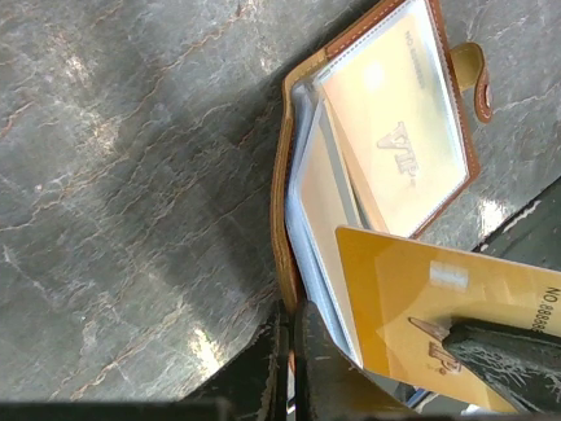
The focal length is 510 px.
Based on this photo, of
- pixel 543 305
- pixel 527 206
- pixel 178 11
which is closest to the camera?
pixel 543 305

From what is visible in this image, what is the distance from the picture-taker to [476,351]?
0.120 meters

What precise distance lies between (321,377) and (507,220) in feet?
0.857

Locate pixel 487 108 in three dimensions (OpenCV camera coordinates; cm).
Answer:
(9.9, -4.9, 24.3)

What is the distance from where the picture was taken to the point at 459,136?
0.766 feet

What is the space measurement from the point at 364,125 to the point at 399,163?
29 millimetres

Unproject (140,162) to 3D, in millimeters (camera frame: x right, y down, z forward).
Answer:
(-43, -14, 158)

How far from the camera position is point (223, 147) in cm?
17.5

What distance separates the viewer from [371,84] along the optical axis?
0.194 metres

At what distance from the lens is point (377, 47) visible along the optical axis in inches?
7.50

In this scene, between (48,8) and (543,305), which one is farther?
(48,8)

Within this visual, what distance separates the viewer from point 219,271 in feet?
0.609

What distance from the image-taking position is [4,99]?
133mm

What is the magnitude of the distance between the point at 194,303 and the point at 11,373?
61mm

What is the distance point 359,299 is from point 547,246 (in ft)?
0.876

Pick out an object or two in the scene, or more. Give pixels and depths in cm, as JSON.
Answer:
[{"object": "gold VIP card", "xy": [402, 130], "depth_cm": 21.0}, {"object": "gold credit card", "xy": [447, 299], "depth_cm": 12.4}, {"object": "brown leather card holder", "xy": [289, 169], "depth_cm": 14.6}]

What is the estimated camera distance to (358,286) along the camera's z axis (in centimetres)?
13.6

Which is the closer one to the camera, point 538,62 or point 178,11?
point 178,11
